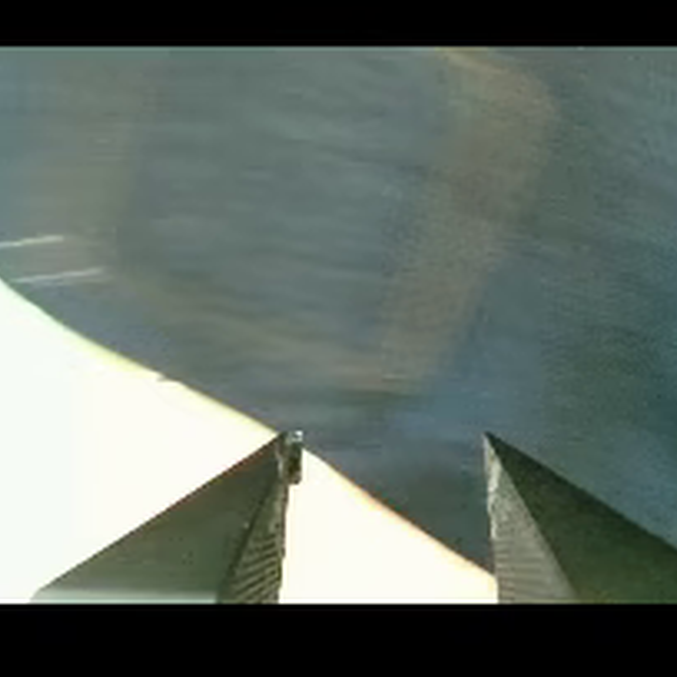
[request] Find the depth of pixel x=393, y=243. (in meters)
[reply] 0.241m, roughly.
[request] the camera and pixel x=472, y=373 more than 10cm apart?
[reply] Yes
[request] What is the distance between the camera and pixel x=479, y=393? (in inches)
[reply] 9.6in from the camera.
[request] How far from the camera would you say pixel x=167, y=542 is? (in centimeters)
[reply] About 11.0cm.
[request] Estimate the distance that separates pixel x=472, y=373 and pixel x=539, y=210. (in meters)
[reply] Estimated: 0.054m.
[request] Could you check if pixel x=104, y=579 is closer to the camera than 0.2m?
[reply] Yes
